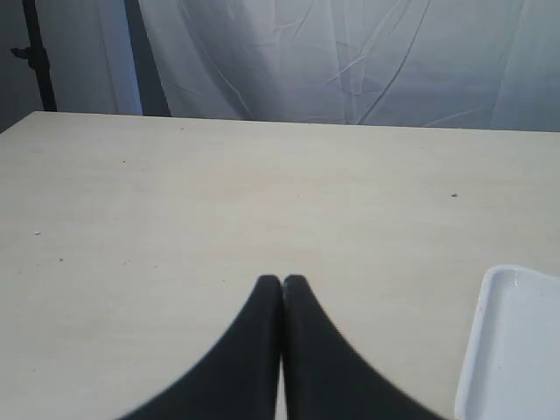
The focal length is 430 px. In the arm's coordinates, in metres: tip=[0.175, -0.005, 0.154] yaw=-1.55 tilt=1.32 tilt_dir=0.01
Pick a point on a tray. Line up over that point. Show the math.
Tray: at (499, 351)
Going straight down, the gripper lands: below the picture
Gap right in the picture ≈ 0.164 m
Gap up in the picture ≈ 0.112 m
Picture right, in the arm's axes = (cos(yaw), sin(yaw)) = (cos(-1.55), sin(-1.55)) = (0.021, -1.000)
Picture up, in the arm's axes = (-sin(yaw), cos(yaw)) = (1.000, 0.021)
Move = gap right × picture right + gap up × picture up = 0.164 × (0.021, -1.000) + 0.112 × (1.000, 0.021) = (0.115, -0.162) m
New position = tip + move = (0.175, -0.005) + (0.115, -0.162) = (0.290, -0.167) m
Distance to move = √(0.115² + (-0.162)²) = 0.199 m
Already lined up (within 0.02 m)? 0.199 ≥ 0.02, so no
